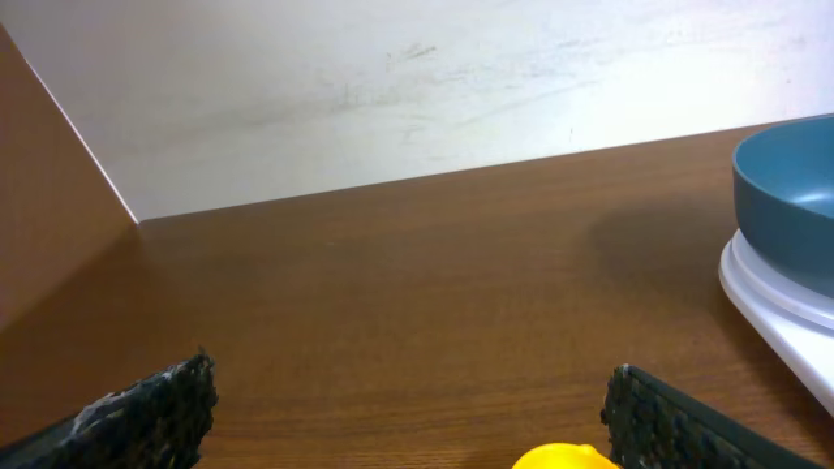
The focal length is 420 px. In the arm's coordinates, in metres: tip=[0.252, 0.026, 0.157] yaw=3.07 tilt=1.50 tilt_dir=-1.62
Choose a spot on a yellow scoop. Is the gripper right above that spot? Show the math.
Yellow scoop: at (551, 451)
Going straight down, the gripper lands: below the picture
Gap right in the picture: about 0.041 m
Gap up in the picture: about 0.062 m
Picture right, in the arm's axes = (cos(yaw), sin(yaw)) = (cos(3.07), sin(3.07)) = (-0.997, 0.072)
Picture up, in the arm's axes = (-sin(yaw), cos(yaw)) = (-0.072, -0.997)
Move = gap right * picture right + gap up * picture up = 0.041 * (-0.997, 0.072) + 0.062 * (-0.072, -0.997) = (-0.045, -0.059) m
Goal = tip + move = (0.252, 0.026) + (-0.045, -0.059) = (0.207, -0.033) m
Distance to move = sqrt((-0.045)^2 + (-0.059)^2) = 0.074 m
Lined up (within 0.02 m)? 0.074 >= 0.02, so no
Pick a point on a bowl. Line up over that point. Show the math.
Bowl: at (783, 158)
Going straight down, the gripper lands: below the picture
Gap right in the picture: about 0.260 m
Gap up in the picture: about 0.236 m
Picture right, in the arm's axes = (cos(yaw), sin(yaw)) = (cos(3.07), sin(3.07)) = (-0.997, 0.072)
Picture up, in the arm's axes = (-sin(yaw), cos(yaw)) = (-0.072, -0.997)
Move = gap right * picture right + gap up * picture up = 0.260 * (-0.997, 0.072) + 0.236 * (-0.072, -0.997) = (-0.276, -0.217) m
Goal = tip + move = (0.252, 0.026) + (-0.276, -0.217) = (-0.024, -0.191) m
Distance to move = sqrt((-0.276)^2 + (-0.217)^2) = 0.351 m
Lined up already (within 0.02 m)? 0.351 >= 0.02, so no
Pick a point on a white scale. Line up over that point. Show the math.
White scale: at (786, 310)
Going straight down, the gripper lands: below the picture
Gap right in the picture: about 0.205 m
Gap up in the picture: about 0.138 m
Picture right, in the arm's axes = (cos(yaw), sin(yaw)) = (cos(3.07), sin(3.07)) = (-0.997, 0.072)
Picture up, in the arm's axes = (-sin(yaw), cos(yaw)) = (-0.072, -0.997)
Move = gap right * picture right + gap up * picture up = 0.205 * (-0.997, 0.072) + 0.138 * (-0.072, -0.997) = (-0.214, -0.123) m
Goal = tip + move = (0.252, 0.026) + (-0.214, -0.123) = (0.038, -0.097) m
Distance to move = sqrt((-0.214)^2 + (-0.123)^2) = 0.247 m
Lined up already (within 0.02 m)? 0.247 >= 0.02, so no
